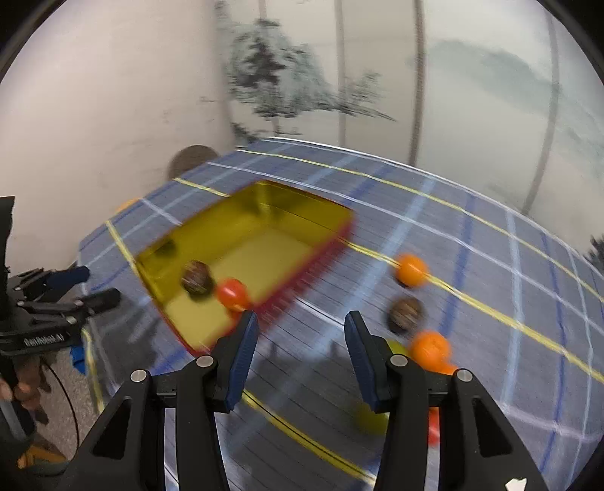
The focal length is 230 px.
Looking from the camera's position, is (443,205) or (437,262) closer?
(437,262)

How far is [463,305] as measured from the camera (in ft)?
0.708

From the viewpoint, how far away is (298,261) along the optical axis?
11.17 inches

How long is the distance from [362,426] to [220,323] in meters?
0.169

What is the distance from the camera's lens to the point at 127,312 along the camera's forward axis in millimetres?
237

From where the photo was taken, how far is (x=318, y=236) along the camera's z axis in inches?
12.42

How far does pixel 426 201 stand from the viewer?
37.8cm

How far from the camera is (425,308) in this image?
22.1cm

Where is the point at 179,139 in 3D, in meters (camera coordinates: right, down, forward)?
(-0.886, -0.860, 1.380)

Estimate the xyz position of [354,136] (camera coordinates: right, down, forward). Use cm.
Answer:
(26.9, -59.6, 101.6)

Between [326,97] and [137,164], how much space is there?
1301 mm

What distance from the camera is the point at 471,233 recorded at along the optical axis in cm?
30.4

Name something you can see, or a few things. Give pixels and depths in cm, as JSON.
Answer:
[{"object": "brown fruit", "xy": [195, 281], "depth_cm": 24.6}, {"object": "orange", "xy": [430, 349], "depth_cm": 16.2}]

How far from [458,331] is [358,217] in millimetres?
221

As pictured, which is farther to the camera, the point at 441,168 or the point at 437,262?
the point at 441,168

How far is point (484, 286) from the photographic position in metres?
0.230

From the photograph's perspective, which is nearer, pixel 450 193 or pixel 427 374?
pixel 427 374

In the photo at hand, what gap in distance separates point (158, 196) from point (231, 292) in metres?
0.406
